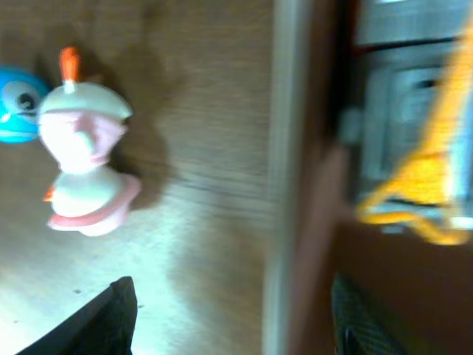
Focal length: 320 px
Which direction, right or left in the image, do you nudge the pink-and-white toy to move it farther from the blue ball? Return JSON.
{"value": "right"}
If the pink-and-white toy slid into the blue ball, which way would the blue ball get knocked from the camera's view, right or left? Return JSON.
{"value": "left"}
